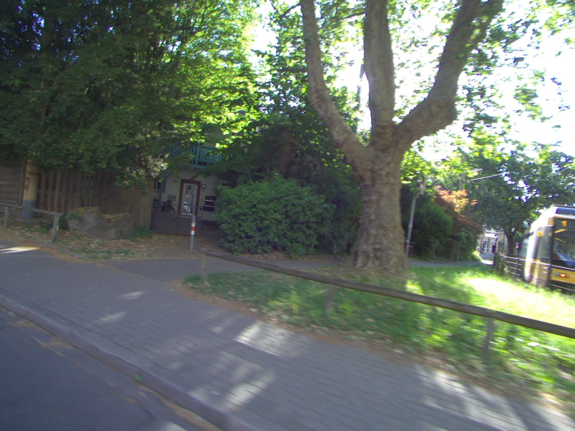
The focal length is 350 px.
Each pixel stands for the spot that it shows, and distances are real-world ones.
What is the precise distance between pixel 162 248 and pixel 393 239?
619 centimetres

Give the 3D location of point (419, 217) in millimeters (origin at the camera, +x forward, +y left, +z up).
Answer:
(21482, -8019, -100)

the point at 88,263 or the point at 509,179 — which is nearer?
the point at 88,263

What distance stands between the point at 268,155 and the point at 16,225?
10241mm

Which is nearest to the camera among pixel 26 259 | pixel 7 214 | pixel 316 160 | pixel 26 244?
pixel 26 259

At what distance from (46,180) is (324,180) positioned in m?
9.69

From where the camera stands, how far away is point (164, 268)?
6.90 m

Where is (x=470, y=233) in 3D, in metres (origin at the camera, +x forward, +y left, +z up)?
(28.31, -14.62, -1.37)

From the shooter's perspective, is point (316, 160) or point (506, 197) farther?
point (506, 197)

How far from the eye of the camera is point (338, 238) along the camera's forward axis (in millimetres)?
13378

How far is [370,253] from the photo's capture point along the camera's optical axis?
959 centimetres

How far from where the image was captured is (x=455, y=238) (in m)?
26.9

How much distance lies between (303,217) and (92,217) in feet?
19.7

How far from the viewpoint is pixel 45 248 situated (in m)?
7.48

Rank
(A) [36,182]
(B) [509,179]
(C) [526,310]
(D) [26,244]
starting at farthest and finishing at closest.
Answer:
1. (B) [509,179]
2. (A) [36,182]
3. (D) [26,244]
4. (C) [526,310]

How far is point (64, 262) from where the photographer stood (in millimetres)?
6552

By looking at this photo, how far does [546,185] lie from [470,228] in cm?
1565

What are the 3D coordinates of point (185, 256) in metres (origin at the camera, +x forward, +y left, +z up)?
(8.74, 2.52, -0.98)

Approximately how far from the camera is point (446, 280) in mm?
10336

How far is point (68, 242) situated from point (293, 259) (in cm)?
601

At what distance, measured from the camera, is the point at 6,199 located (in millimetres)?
11263

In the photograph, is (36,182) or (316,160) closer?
(36,182)

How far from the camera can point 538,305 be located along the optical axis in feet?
26.7
